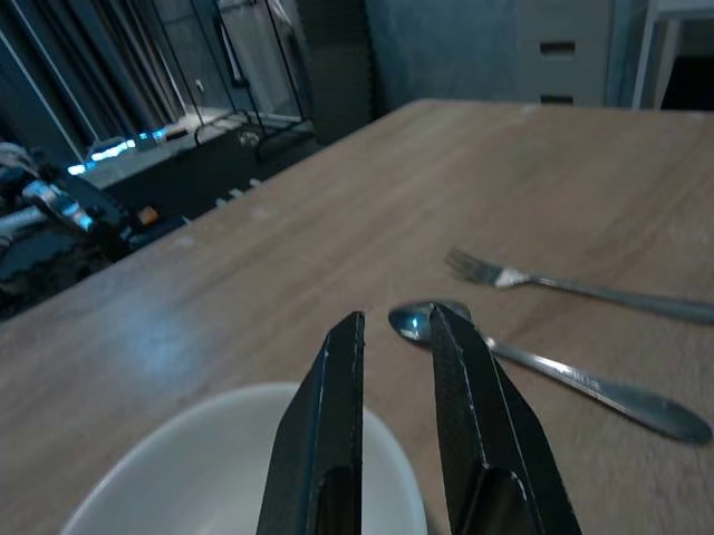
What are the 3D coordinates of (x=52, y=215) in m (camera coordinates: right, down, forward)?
(-0.854, -0.137, 1.268)

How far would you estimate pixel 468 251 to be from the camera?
36.8 centimetres

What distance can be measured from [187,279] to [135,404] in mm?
154

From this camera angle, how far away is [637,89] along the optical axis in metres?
1.193

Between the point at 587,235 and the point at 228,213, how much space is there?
0.390 meters

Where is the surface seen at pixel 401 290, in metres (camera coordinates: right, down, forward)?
(0.031, 0.019, 0.347)

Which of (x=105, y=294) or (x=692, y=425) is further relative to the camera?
(x=105, y=294)

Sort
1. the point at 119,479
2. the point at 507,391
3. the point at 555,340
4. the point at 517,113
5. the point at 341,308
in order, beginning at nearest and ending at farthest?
the point at 507,391 < the point at 119,479 < the point at 555,340 < the point at 341,308 < the point at 517,113

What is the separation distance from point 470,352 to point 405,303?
24.1cm

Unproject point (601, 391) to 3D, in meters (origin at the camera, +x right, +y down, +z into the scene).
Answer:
(0.123, 0.065, 0.233)

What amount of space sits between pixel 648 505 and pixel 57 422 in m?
0.354

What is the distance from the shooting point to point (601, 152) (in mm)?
456

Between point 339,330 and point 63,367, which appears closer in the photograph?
point 339,330

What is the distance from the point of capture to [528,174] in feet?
1.486

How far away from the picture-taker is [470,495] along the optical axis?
0.069 m

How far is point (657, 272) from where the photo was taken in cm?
29.8

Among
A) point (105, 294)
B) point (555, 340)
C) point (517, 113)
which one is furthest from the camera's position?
point (517, 113)

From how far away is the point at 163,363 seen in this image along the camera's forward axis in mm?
343

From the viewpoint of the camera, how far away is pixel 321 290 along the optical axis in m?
0.372

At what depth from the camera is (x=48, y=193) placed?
1.272 metres

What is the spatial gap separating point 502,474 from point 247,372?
270 millimetres

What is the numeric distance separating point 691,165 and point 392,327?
0.304m

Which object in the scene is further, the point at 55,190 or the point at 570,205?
the point at 55,190
